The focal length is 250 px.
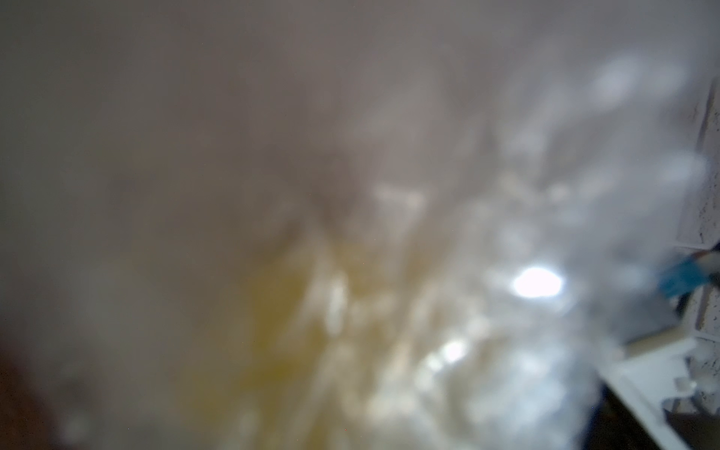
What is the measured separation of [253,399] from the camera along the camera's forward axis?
77mm

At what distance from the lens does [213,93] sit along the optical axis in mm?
78

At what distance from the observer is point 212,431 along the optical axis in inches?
3.52

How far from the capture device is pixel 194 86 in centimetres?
7.5

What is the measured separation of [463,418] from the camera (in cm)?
7.0

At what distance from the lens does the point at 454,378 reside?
16.1 cm

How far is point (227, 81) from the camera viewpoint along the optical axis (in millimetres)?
79

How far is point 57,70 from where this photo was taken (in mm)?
59

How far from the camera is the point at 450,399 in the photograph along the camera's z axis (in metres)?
0.078
